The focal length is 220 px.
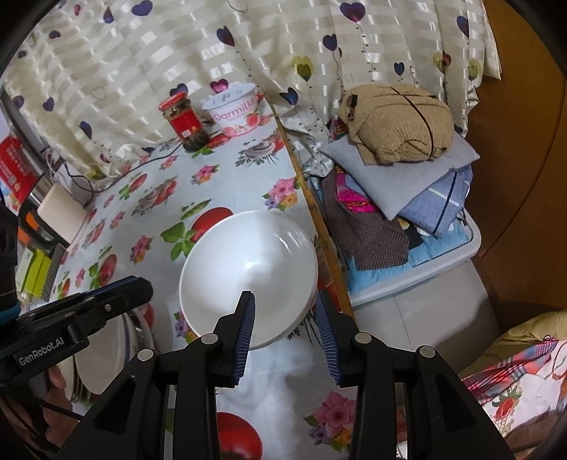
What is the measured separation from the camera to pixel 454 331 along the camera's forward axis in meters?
0.58

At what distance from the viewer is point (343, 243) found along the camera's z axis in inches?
20.38

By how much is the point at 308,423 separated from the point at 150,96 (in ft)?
2.25

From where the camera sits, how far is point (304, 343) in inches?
6.65

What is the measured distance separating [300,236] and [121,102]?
60.4cm

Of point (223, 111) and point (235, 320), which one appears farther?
point (223, 111)

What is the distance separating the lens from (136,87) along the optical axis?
14.02 inches

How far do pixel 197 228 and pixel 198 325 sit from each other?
16.8 centimetres

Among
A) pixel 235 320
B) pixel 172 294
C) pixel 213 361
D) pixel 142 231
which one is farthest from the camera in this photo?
pixel 142 231

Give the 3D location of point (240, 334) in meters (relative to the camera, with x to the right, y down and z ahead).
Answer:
(-0.018, 0.039, 0.082)

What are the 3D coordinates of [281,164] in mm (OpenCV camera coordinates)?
(-3, -109, 299)

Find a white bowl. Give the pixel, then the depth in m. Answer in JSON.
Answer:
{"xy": [248, 262], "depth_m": 0.177}

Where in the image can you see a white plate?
[106, 354]

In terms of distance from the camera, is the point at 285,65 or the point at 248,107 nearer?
the point at 248,107

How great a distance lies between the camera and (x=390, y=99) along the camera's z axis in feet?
1.22

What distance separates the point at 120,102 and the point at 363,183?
26.16 inches

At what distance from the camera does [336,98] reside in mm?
480

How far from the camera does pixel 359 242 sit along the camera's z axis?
1.628 feet

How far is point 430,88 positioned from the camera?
1.407ft
